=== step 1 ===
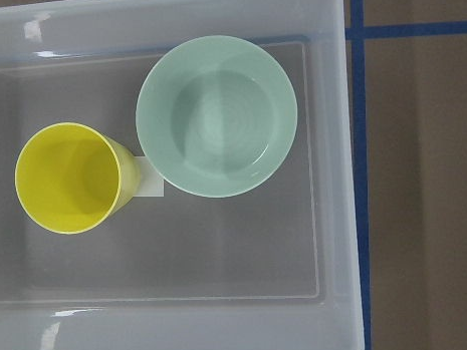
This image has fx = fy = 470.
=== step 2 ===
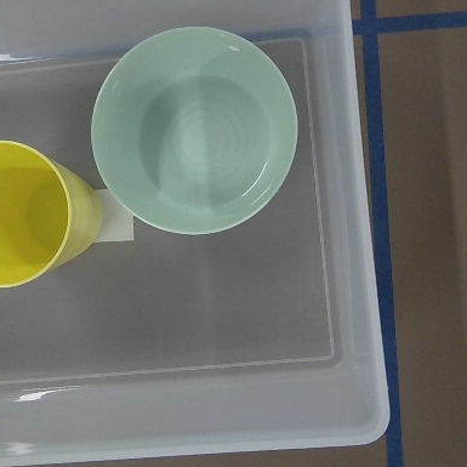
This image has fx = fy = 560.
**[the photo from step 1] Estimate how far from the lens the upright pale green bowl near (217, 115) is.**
Approx. 38.5 centimeters

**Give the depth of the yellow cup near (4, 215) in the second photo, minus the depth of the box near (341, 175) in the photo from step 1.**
5.6 centimeters

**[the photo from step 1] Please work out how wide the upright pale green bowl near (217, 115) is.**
Approx. 12.0 centimeters

